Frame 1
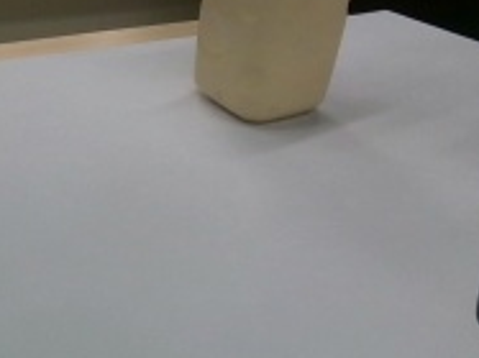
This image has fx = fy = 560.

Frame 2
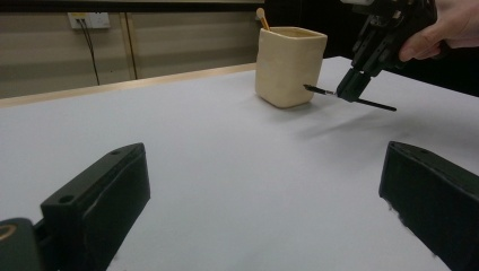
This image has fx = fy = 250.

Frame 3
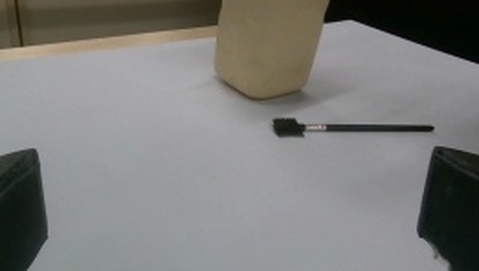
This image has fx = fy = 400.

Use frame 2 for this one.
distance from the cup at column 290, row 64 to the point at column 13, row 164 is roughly 14 inches
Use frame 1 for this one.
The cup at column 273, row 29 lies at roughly 14 inches from the camera.
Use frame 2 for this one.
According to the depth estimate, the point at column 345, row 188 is 10 inches from the camera.
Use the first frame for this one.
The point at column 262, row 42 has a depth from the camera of 15 inches.
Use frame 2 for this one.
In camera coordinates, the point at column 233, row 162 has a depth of 11 inches.
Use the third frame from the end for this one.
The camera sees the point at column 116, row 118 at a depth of 15 inches.
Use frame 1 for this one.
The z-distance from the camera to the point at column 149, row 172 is 13 inches.
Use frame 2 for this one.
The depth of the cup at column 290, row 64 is 14 inches.
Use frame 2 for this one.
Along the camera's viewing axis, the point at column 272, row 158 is 11 inches out.
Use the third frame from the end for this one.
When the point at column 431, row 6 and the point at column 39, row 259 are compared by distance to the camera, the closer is the point at column 39, row 259.
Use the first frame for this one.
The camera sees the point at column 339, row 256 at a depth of 11 inches.
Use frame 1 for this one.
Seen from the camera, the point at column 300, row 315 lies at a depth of 10 inches.
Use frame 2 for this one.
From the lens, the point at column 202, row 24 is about 62 inches away.
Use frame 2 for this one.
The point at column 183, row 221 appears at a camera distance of 8 inches.
